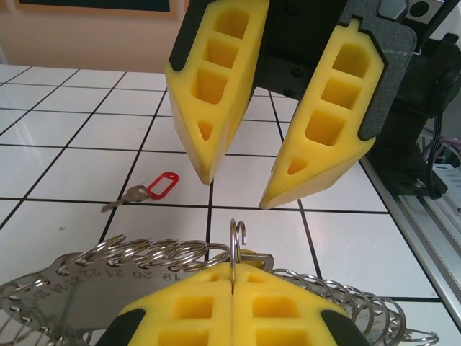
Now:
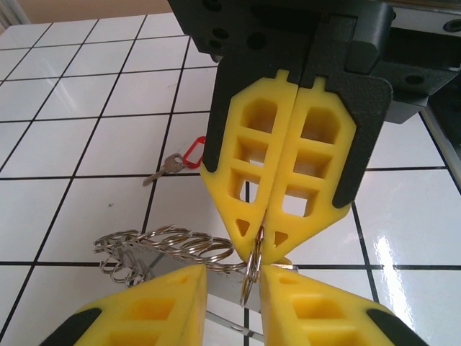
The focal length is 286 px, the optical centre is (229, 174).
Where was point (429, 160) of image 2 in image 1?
[374, 206]
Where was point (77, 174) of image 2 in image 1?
[28, 196]
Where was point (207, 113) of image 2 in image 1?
[175, 153]
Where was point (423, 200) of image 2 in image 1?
[371, 238]
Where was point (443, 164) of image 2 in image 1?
[386, 210]
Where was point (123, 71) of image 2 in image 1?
[96, 112]
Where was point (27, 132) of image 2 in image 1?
out of view
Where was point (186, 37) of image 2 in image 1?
[162, 93]
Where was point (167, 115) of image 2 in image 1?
[135, 152]
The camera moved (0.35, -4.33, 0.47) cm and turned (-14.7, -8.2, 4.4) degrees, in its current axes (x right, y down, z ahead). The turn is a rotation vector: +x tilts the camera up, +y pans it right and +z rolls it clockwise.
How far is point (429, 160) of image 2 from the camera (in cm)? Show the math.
Match in image 1: (374, 206)
Lens distortion: small
Corrected for the turn = (374, 206) rotated by (14.7, 8.2, -4.4) degrees = (431, 118)
Parallax in y = 118 − 160 = -42 px
Pixels from centre = 118 − 174 = -56 px
Depth = (focal length × move down − pixels from centre × move ahead) ÷ parallax = (286 × (-4.33) − (-56) × 0.47) ÷ (-42) = (-1238.38 − (-26.32)) ÷ (-42) = -1212.06 ÷ (-42) = 28.9 cm
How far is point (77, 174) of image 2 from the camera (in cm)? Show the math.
Match in image 1: (28, 196)
Lens distortion: small
Corrected for the turn = (28, 196) rotated by (14.7, 8.2, -4.4) degrees = (82, 136)
Parallax in y = 136 − 174 = -38 px
Pixels from centre = 136 − 174 = -38 px
Depth = (focal length × move down − pixels from centre × move ahead) ÷ parallax = (286 × (-4.33) − (-38) × 0.47) ÷ (-38) = (-1238.38 − (-17.86)) ÷ (-38) = -1220.52 ÷ (-38) = 32.1 cm
